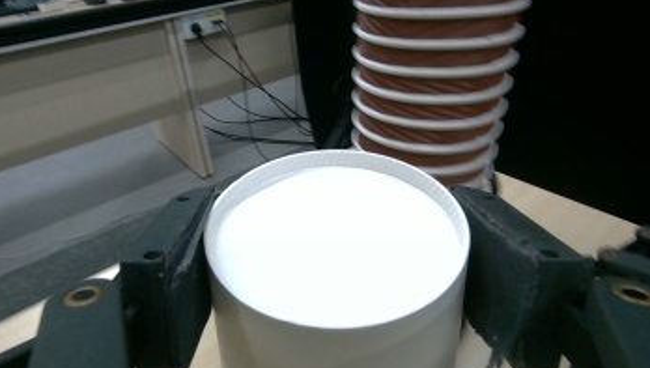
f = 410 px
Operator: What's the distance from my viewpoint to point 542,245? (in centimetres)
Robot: 7.4 cm
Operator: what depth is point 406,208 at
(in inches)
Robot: 3.7 in
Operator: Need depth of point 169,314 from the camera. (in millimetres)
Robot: 69 mm
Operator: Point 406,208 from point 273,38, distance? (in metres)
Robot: 1.691 m
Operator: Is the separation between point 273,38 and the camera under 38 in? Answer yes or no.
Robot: no
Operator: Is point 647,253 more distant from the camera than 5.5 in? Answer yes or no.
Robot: yes
